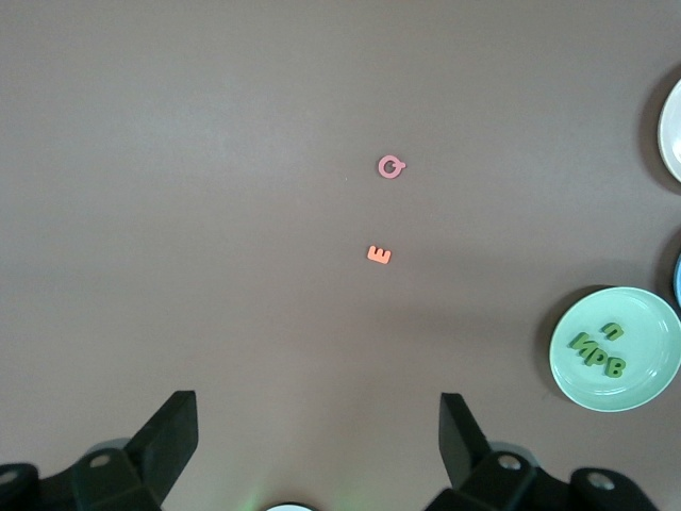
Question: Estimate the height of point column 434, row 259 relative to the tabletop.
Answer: Approx. 0 mm.

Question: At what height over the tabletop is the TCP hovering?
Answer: Approx. 469 mm.

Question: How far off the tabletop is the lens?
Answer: Approx. 621 mm.

